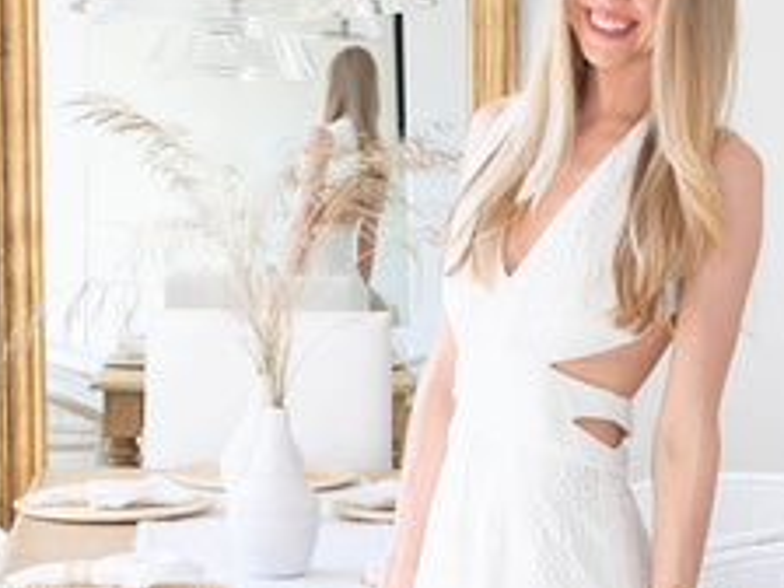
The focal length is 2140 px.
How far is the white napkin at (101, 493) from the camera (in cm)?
369.1
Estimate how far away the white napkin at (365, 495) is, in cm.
367.4
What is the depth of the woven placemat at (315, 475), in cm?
396.7
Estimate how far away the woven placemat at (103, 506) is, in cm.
353.3
